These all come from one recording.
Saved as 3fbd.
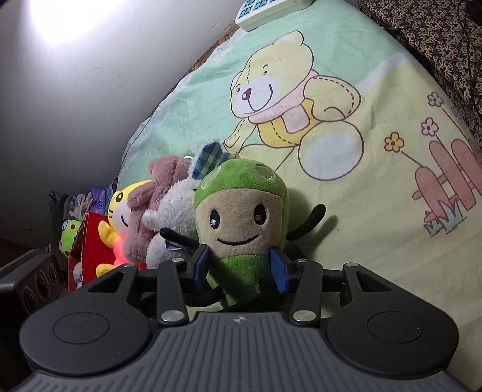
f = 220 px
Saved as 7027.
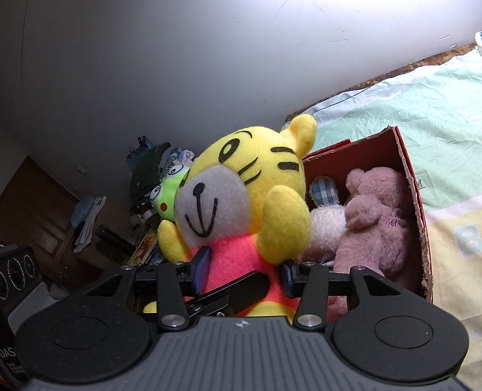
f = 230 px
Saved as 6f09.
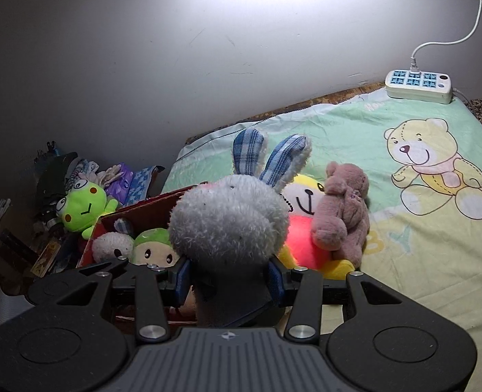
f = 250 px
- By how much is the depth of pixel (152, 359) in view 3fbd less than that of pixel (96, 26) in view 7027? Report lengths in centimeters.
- 50 centimetres
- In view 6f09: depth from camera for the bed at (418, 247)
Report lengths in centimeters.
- 28 centimetres
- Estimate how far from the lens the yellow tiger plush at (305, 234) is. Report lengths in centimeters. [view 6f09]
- 30 centimetres
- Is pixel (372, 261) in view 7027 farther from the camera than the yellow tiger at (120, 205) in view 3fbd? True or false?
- false
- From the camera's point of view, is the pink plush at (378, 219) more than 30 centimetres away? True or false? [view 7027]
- false
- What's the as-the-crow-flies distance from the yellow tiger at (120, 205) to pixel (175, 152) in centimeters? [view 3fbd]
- 14 centimetres
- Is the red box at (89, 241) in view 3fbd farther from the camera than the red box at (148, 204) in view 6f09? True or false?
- false
